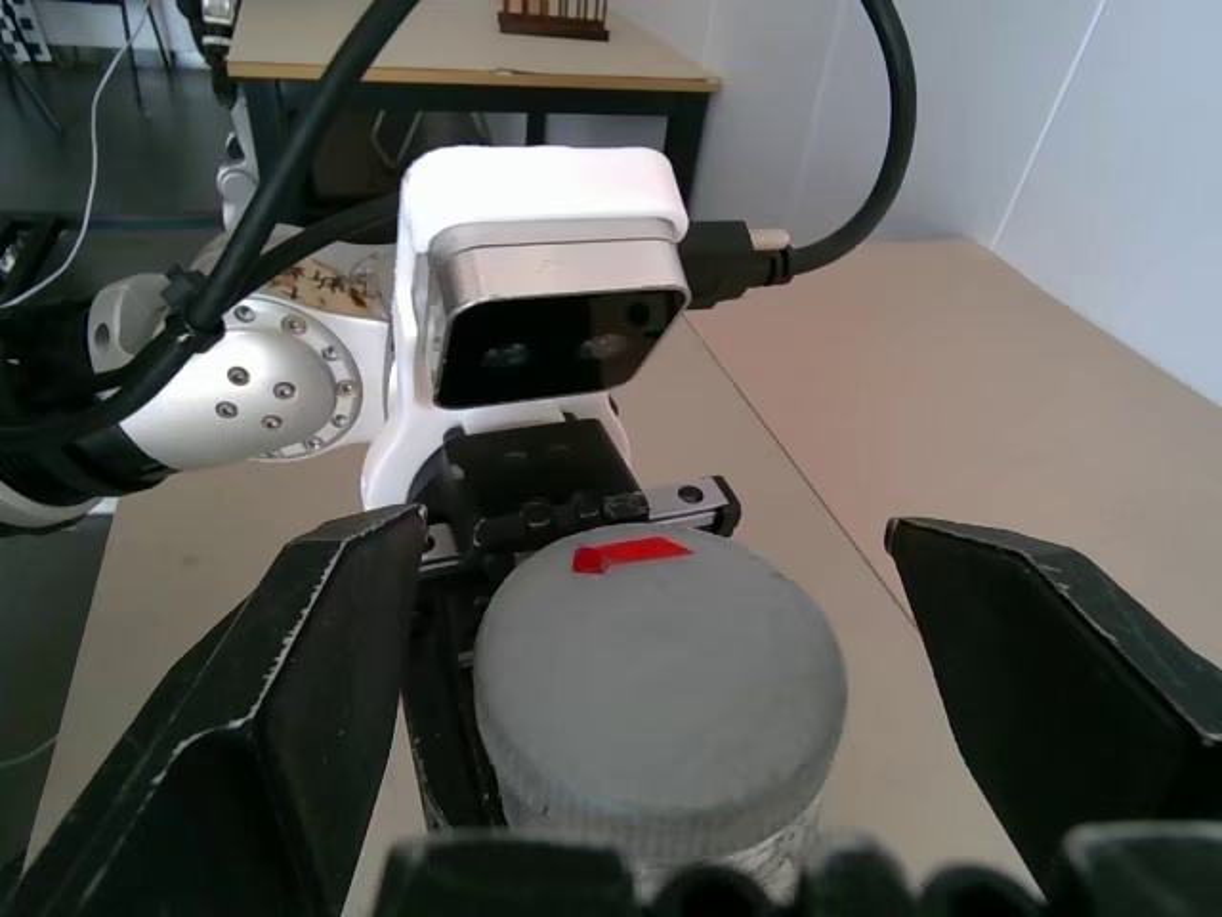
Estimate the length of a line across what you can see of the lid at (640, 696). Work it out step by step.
True span ≈ 4.6 cm
Opposite edges: (475, 645), (832, 757)
Apparent span = √((832 - 475)² + (757 - 645)²) = 374 px
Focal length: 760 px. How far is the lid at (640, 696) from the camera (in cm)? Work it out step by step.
Distance from the camera = focal length · true span / apparent span = 760 · 4.6 / 374 = 9.3 cm
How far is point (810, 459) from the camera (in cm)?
49.3
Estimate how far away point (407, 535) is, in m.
0.093
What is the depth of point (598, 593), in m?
0.103
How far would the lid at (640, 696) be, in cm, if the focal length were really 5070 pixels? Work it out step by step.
Distance from the camera = focal length · true span / apparent span = 5070 · 4.6 / 374 = 62.4 cm
